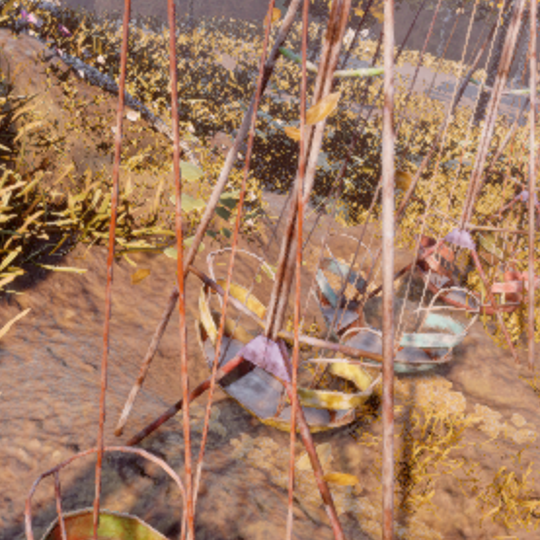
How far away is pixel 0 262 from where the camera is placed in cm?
900

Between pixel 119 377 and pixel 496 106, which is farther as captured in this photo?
pixel 496 106

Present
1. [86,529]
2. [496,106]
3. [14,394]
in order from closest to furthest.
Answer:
1. [86,529]
2. [14,394]
3. [496,106]

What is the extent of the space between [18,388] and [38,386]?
0.68 feet

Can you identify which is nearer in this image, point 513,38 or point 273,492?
point 273,492

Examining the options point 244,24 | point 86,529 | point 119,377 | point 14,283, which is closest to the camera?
point 86,529

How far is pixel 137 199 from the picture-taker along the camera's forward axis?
1147 centimetres

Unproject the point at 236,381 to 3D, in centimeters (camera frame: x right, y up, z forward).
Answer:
(-43, -127, 824)

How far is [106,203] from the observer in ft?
33.7

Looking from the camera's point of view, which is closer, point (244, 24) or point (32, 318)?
point (32, 318)

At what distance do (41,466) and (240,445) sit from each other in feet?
7.54

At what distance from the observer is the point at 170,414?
21.3 feet

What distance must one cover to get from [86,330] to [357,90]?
34.0 metres

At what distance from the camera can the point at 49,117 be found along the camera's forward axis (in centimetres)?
1139

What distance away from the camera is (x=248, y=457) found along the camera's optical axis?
7.76 meters

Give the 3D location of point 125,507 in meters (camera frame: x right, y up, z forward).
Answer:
(-1.36, -2.10, 6.41)

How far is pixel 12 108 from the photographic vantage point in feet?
35.2

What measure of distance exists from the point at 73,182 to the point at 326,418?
18.9 feet

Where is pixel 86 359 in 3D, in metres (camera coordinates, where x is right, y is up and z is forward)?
(-2.39, -1.06, 8.48)

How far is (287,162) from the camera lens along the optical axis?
21.3 metres

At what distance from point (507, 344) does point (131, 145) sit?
26.4 ft

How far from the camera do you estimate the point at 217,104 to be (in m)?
26.0

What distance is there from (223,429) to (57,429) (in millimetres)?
2023
